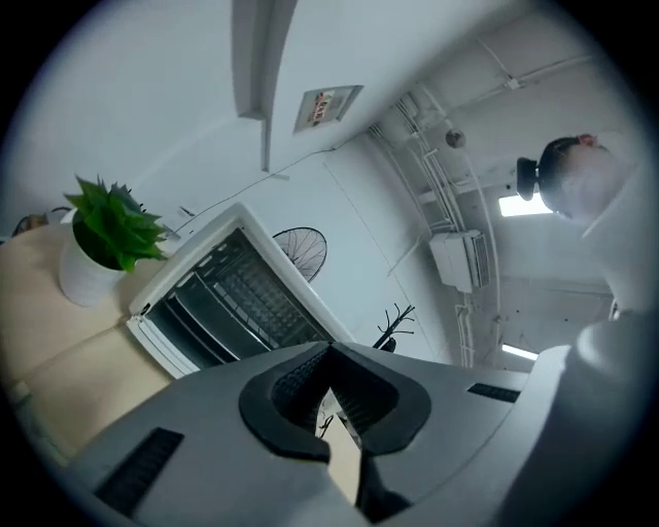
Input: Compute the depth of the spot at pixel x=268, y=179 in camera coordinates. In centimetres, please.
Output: Somewhere near 142.2 cm.
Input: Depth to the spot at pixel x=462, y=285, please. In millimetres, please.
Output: The camera is 1948 mm from the spot at pixel x=462, y=285.
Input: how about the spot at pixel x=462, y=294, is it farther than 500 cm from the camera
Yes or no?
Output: no
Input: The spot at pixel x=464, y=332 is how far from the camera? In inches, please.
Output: Estimated at 89.1 in.
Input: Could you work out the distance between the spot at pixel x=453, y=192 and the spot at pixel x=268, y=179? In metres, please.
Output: The distance is about 2.249 m.
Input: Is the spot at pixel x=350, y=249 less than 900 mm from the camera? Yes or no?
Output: no
